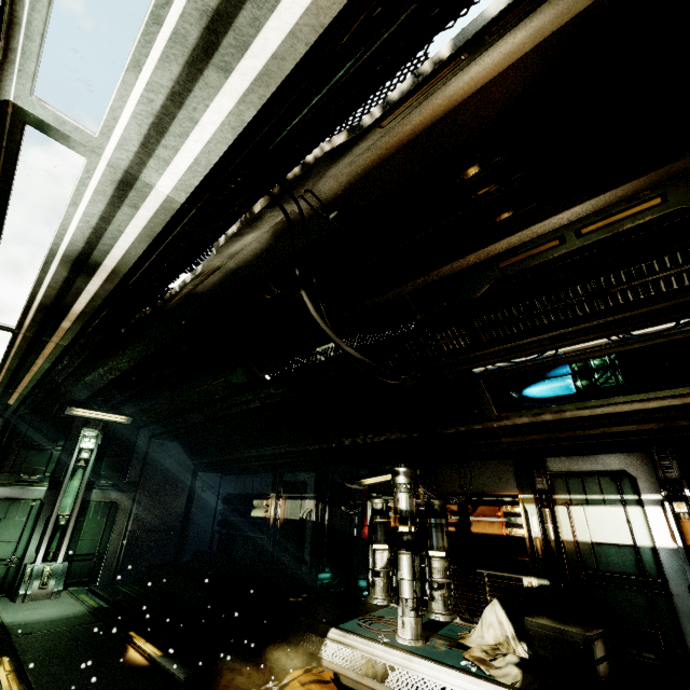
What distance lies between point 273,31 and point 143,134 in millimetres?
937

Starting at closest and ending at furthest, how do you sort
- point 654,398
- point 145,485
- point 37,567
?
point 654,398
point 37,567
point 145,485

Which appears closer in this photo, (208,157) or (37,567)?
(208,157)

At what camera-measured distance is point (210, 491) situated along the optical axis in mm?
12391

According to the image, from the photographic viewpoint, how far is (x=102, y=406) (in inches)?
409

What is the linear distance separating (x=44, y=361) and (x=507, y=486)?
7.80m

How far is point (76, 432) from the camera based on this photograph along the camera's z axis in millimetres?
10055

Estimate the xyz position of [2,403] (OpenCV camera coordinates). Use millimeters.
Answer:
(-7639, 1311, 7699)

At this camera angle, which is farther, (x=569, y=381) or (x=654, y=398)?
(x=569, y=381)

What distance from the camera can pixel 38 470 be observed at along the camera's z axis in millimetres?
9281

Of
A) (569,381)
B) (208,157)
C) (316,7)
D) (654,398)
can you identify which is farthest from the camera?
(569,381)

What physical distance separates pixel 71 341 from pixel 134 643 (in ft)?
17.1

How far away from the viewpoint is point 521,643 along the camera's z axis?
15.5ft

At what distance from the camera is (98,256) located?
2900mm

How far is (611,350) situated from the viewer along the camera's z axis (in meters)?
4.21

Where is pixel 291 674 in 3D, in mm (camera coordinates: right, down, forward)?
(-737, 4546, 4762)

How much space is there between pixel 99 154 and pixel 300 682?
6.00m

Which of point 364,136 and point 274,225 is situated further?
point 274,225

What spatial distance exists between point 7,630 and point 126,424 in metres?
5.19

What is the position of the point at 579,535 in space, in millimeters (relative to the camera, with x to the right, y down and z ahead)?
(3560, 2889, 5238)

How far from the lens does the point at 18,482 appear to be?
8938 millimetres

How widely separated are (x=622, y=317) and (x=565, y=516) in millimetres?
3588

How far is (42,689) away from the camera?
4.36 meters
